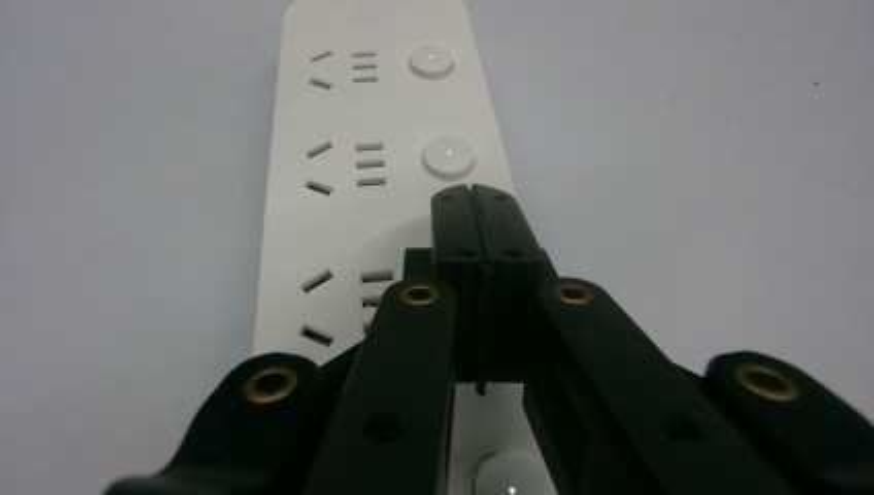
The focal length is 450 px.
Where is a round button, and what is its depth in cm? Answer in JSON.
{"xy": [448, 157], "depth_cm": 12.5}
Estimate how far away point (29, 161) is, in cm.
16.6
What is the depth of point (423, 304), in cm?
7.3
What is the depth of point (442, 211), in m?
0.097
